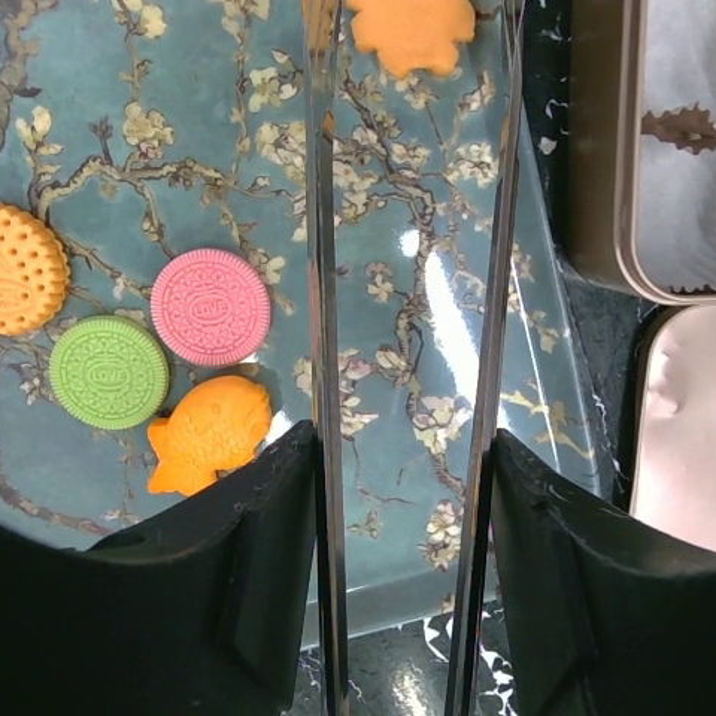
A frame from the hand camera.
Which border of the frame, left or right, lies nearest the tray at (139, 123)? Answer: left
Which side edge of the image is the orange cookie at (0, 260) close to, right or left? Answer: left
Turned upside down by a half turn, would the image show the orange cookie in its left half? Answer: no
